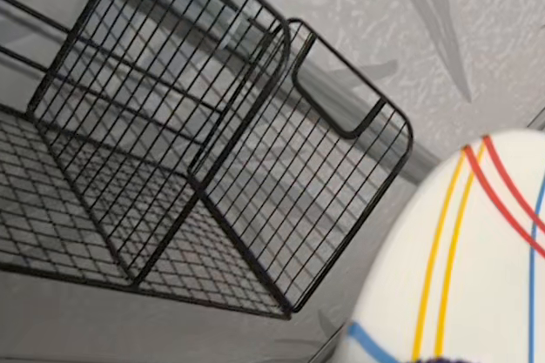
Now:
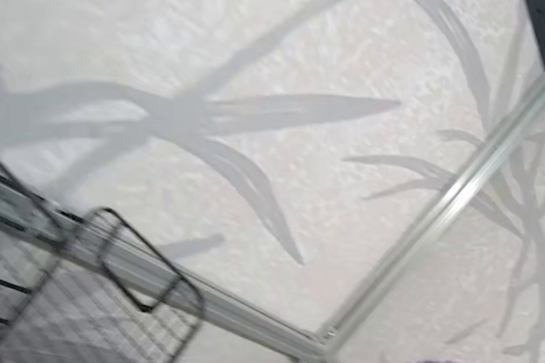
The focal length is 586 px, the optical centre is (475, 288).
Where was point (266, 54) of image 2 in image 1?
out of view
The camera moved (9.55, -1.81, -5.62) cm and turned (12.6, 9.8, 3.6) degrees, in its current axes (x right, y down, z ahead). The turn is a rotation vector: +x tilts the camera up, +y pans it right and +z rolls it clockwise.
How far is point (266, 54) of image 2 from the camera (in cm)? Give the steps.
Match in image 1: out of view, so can't triangulate
Depth by eye ≈ 59.8 cm
